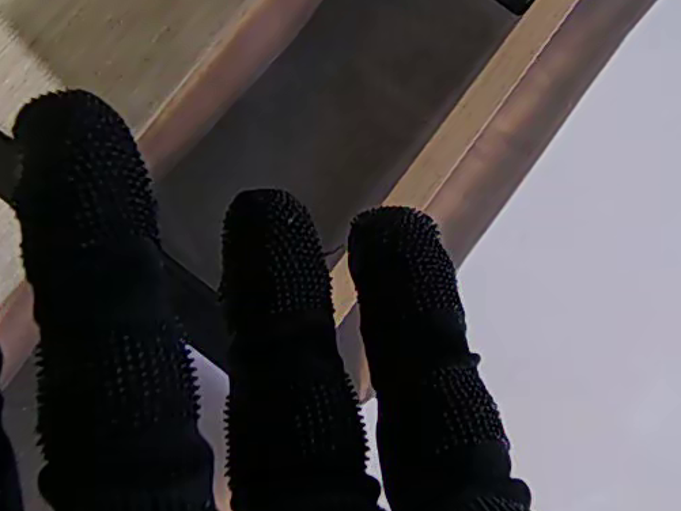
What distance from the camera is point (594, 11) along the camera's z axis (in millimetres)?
508

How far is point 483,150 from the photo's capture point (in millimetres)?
498

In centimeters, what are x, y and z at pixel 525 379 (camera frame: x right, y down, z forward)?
(11.8, 8.0, 49.3)

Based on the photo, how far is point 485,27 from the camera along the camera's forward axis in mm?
506

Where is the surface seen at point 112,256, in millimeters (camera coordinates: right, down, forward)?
(-29, 0, 92)

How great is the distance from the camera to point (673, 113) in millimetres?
512

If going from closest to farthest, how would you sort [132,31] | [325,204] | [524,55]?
[524,55] < [132,31] < [325,204]

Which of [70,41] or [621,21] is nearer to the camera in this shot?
[70,41]

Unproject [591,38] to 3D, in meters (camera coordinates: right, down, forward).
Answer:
(0.167, -0.146, 0.507)

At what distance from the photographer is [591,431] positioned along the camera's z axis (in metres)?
0.49

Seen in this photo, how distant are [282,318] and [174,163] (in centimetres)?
37.9

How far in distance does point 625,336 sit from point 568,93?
0.16 meters

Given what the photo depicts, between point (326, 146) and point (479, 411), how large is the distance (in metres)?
0.39

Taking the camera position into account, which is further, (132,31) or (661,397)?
(661,397)

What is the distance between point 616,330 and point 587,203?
0.280 ft

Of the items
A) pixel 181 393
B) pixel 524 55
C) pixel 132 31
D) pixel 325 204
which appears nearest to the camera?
pixel 181 393

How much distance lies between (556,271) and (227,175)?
0.23 metres

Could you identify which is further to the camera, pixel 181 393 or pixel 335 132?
pixel 335 132

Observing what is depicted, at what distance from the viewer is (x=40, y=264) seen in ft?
0.30

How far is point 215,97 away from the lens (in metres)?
0.49

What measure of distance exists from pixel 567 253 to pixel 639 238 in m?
0.05

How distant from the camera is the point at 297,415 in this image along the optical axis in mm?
114

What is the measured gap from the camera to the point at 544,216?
1.650 feet
